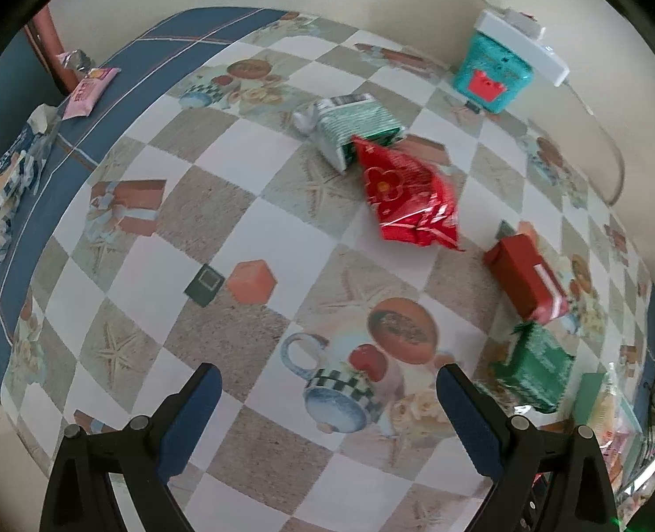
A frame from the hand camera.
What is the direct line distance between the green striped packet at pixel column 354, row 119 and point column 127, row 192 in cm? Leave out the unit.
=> 19.2
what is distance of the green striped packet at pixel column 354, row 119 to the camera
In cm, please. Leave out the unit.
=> 18.0
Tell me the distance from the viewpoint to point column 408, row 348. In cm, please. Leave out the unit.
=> 16.5
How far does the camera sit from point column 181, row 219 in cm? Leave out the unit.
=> 17.4
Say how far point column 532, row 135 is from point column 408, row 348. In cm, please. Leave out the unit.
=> 33.9
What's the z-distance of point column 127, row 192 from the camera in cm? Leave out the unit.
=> 17.6
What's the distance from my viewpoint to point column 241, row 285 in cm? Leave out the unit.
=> 16.6
